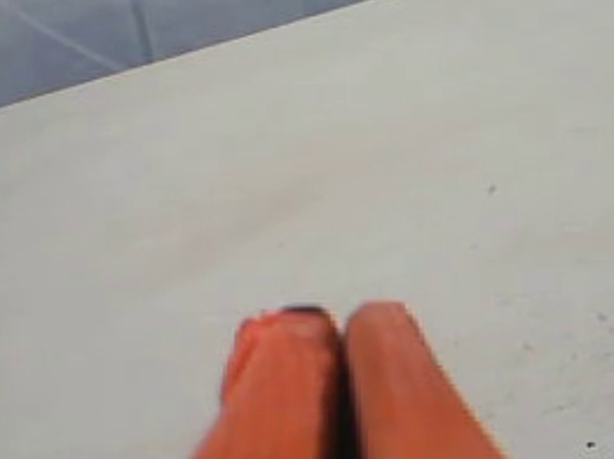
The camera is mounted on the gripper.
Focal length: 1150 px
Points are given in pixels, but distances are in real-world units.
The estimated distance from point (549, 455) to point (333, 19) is 36.5 centimeters.
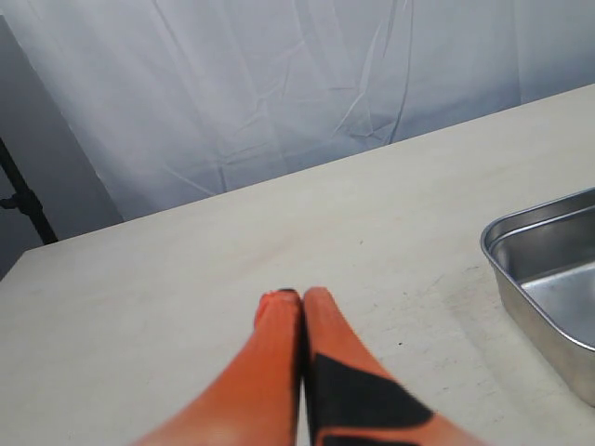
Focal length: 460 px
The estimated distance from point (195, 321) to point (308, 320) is 37.9 centimeters.
